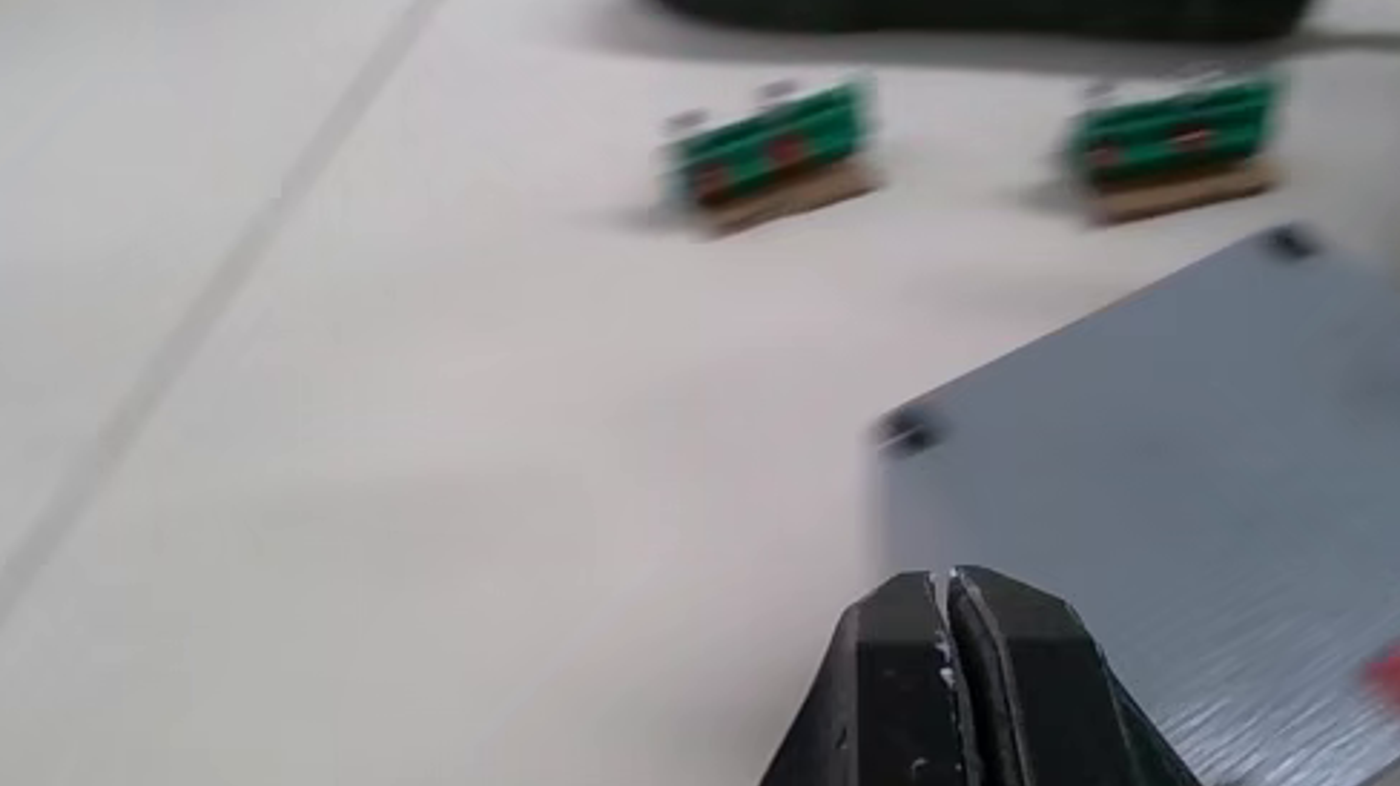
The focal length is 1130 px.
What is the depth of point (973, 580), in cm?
8.7
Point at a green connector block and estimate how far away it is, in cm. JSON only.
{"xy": [1160, 139], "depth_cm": 25.0}
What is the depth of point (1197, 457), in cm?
14.3
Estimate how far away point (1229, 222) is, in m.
0.250
